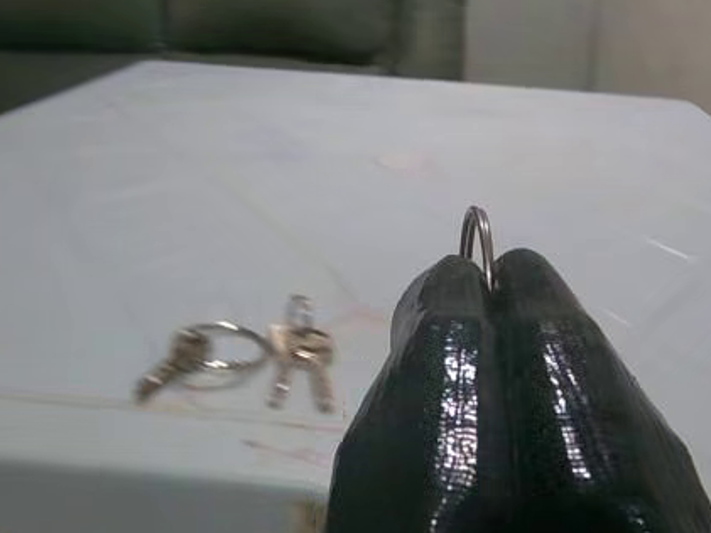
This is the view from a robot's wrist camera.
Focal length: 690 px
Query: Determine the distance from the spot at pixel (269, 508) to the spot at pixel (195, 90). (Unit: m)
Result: 0.726 m
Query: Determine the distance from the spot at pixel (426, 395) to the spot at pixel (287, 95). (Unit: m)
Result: 0.847 m
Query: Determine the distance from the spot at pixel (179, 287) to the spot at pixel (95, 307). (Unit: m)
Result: 0.042 m
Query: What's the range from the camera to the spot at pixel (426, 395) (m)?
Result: 0.065 m
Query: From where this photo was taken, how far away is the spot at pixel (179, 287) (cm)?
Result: 37.2 cm
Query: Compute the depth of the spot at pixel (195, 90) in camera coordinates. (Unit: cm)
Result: 88.3 cm
